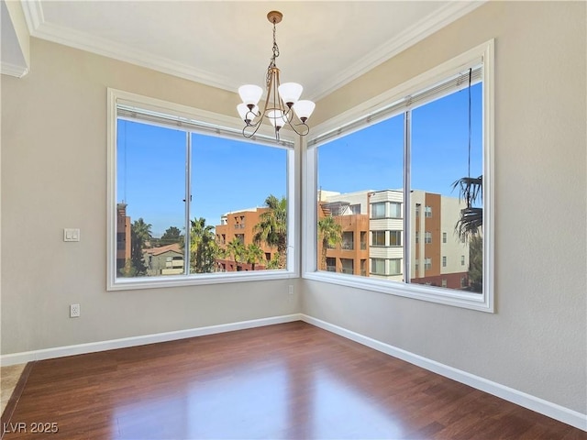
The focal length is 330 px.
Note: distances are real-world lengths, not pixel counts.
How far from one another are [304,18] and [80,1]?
1.81m

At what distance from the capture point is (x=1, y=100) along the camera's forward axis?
9.46ft

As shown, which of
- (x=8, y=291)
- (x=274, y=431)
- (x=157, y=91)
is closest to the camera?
(x=274, y=431)

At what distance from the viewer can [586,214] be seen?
78.3 inches

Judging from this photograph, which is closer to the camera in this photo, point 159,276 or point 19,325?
point 19,325

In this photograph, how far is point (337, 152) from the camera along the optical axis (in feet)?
13.8

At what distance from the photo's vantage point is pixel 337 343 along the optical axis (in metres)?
3.57

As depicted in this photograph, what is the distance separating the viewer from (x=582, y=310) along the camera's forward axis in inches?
78.7

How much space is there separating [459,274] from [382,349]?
43.5 inches

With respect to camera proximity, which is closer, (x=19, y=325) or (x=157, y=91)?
(x=19, y=325)

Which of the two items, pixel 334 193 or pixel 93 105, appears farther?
pixel 334 193

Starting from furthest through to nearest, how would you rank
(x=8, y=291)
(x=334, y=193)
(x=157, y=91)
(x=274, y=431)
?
(x=334, y=193), (x=157, y=91), (x=8, y=291), (x=274, y=431)

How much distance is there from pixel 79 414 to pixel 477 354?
280 centimetres

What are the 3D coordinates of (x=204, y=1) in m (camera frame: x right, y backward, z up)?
(-0.70, -2.62, 1.72)

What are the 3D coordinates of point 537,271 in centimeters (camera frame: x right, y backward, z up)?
(161, -220, -34)

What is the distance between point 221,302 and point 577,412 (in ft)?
10.6

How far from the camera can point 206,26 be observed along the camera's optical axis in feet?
9.64

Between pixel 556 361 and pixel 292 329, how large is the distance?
263 centimetres

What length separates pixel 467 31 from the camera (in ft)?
8.67

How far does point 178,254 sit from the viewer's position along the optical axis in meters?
3.87

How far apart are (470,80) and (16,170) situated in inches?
154

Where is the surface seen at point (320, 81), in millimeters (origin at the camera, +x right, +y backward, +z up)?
(325, -4004, 1668)

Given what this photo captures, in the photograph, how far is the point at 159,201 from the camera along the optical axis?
3.75 m
